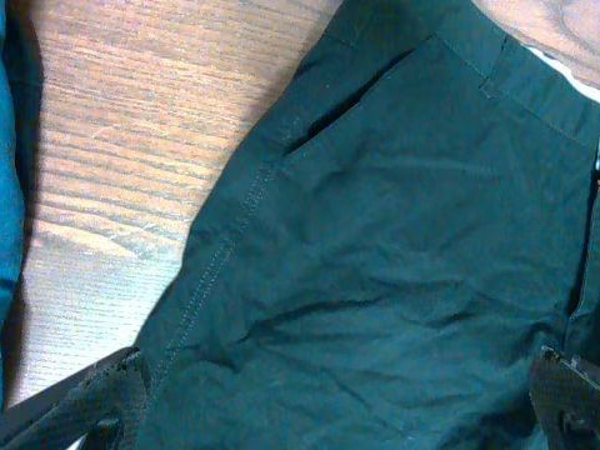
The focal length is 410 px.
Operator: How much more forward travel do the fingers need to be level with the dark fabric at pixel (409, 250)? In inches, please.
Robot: Something like 8.2 inches.
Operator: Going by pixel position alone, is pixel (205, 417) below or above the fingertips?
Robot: Pixel (205, 417) appears below the fingertips in the picture.
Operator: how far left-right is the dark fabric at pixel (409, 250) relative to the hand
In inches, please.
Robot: It comes to 2.1 inches right.
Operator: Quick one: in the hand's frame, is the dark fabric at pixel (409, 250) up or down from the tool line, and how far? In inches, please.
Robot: The gripper should go 3.4 inches down.
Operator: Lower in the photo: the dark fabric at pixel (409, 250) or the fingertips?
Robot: In the photo, the fingertips appear lower than the dark fabric at pixel (409, 250).
